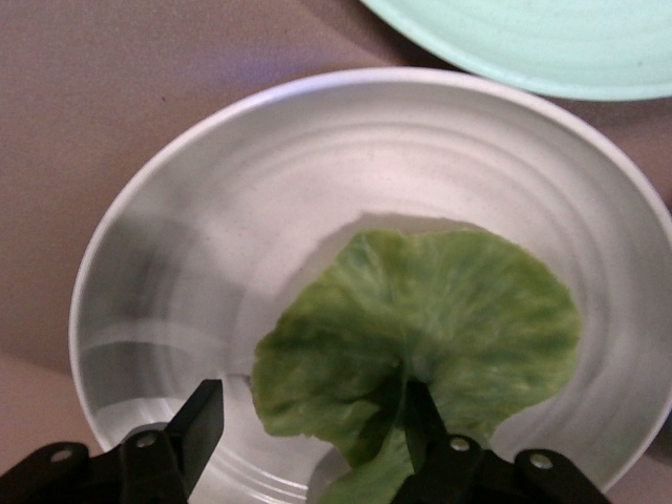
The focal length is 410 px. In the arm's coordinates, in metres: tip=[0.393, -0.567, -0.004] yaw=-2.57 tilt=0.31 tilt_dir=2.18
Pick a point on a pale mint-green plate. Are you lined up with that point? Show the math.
Pale mint-green plate: at (584, 49)
Where the gripper would land: (313, 410)
Offset right in the picture: about 0.077 m
Offset up in the picture: about 0.129 m
Picture right, in the arm's axes = (cos(yaw), sin(yaw)) = (cos(-2.57), sin(-2.57)) = (-0.841, -0.541)
Picture up, in the arm's axes = (-sin(yaw), cos(yaw)) = (0.541, -0.841)
Move = offset right * picture right + offset up * picture up = 0.077 * (-0.841, -0.541) + 0.129 * (0.541, -0.841) = (0.005, -0.150) m
Goal = tip + move = (0.393, -0.567) + (0.005, -0.150) = (0.398, -0.717) m
Length of the move = sqrt(0.005^2 + (-0.150)^2) = 0.150 m
Lined up (within 0.02 m)? 0.150 >= 0.02, so no
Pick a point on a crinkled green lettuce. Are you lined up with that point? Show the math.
Crinkled green lettuce: at (456, 312)
Where the gripper would land: (313, 410)
Offset right in the picture: about 0.050 m
Offset up in the picture: about 0.051 m
Picture right, in the arm's axes = (cos(yaw), sin(yaw)) = (cos(-2.57), sin(-2.57)) = (-0.841, -0.541)
Picture up, in the arm's axes = (-sin(yaw), cos(yaw)) = (0.541, -0.841)
Move = offset right * picture right + offset up * picture up = 0.050 * (-0.841, -0.541) + 0.051 * (0.541, -0.841) = (-0.014, -0.070) m
Goal = tip + move = (0.393, -0.567) + (-0.014, -0.070) = (0.379, -0.637) m
Length of the move = sqrt((-0.014)^2 + (-0.070)^2) = 0.071 m
Lined up (within 0.02 m)? 0.071 >= 0.02, so no
